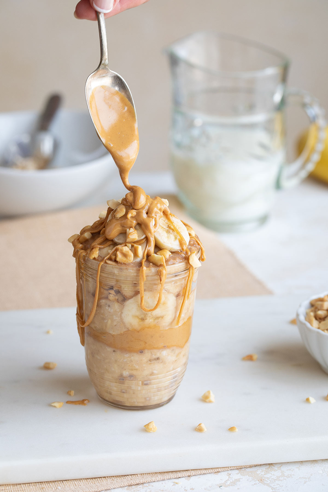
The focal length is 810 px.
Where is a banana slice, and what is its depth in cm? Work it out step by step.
Pixel: (152, 316)
Edges: (122, 317), (175, 306)
Apparent span = sqrt((175 - 122)^2 + (317 - 306)^2) = 54 px
True span ≈ 3.3 cm
Depth = focal length * true span / apparent span = 810 * 3.3 / 54 = 49.5 cm
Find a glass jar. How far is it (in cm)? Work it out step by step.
Pixel: (137, 333)
Edges: (132, 266), (138, 408)
Apparent span = sqrt((138 - 132)^2 + (408 - 266)^2) = 142 px
True span ≈ 8.9 cm
Depth = focal length * true span / apparent span = 810 * 8.9 / 142 = 50.8 cm
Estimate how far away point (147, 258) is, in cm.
49.1
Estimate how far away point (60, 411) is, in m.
0.524
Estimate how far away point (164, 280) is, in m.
0.486
